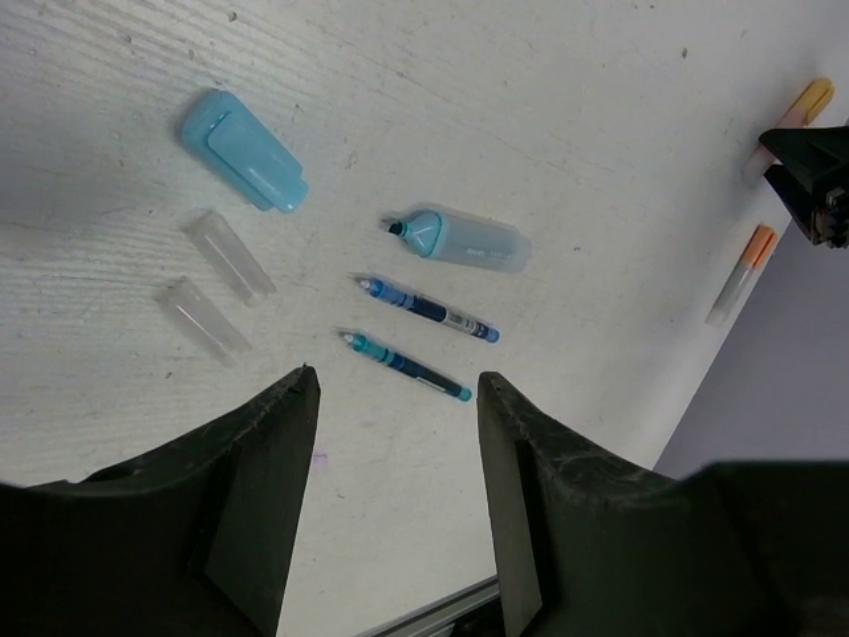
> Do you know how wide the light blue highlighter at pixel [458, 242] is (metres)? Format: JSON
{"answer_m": 0.03}
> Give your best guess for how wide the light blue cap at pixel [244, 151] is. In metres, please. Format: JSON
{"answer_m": 0.02}
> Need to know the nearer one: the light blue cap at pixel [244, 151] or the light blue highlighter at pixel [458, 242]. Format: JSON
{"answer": "light blue cap"}
